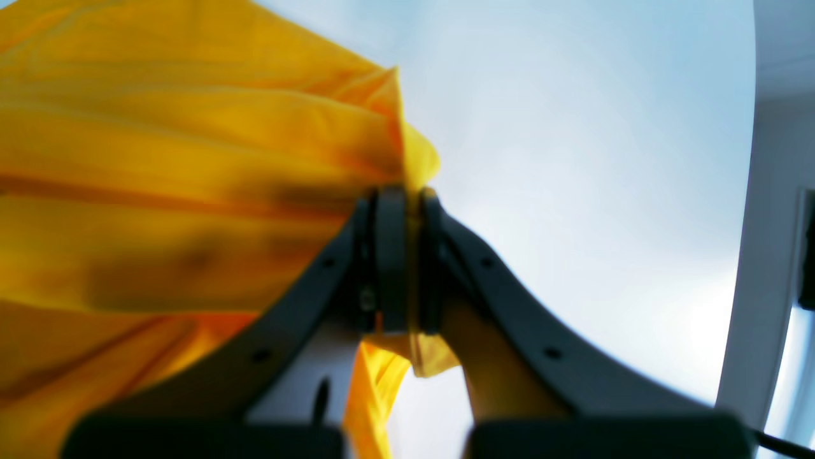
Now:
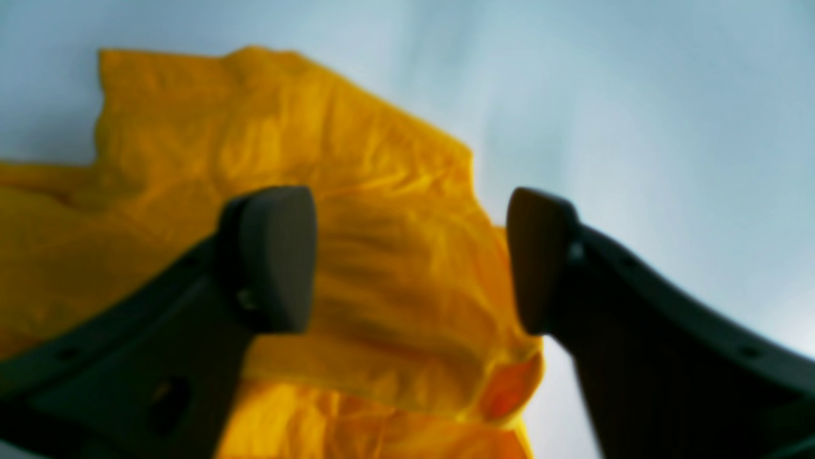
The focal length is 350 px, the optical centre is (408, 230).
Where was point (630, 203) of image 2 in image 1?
[463, 188]
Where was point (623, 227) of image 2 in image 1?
[456, 213]
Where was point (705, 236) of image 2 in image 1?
[535, 220]
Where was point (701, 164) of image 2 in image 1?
[535, 148]
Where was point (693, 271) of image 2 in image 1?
[522, 254]
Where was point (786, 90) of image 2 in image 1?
[615, 79]
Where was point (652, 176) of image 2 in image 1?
[487, 159]
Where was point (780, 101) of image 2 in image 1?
[609, 89]
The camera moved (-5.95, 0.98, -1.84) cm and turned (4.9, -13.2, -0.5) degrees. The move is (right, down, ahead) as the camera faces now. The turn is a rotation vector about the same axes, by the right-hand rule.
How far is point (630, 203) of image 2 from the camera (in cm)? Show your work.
Match in image 1: (463, 188)
Lens distortion: small
Corrected for the turn = (463, 188) rotated by (-4.9, 13.2, 0.5) degrees = (550, 217)
Disparity in x = 550 - 630 = -80 px
Pixels from centre = 550 - 408 = 142 px
Depth = (focal length × move right - pixels from centre × move ahead) / disparity = (350 × (-5.95) - 142 × (-1.84)) / (-80) = (-2082.5 - (-261.28)) / (-80) = -1821.22 / (-80) = 22.8 cm
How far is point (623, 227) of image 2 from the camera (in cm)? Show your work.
Match in image 1: (456, 213)
Lens distortion: small
Corrected for the turn = (456, 213) rotated by (-4.9, 13.2, 0.5) degrees = (542, 244)
Disparity in x = 542 - 623 = -81 px
Pixels from centre = 542 - 408 = 134 px
Depth = (focal length × move right - pixels from centre × move ahead) / disparity = (350 × (-5.95) - 134 × (-1.84)) / (-81) = (-2082.5 - (-246.56)) / (-81) = -1835.94 / (-81) = 22.7 cm
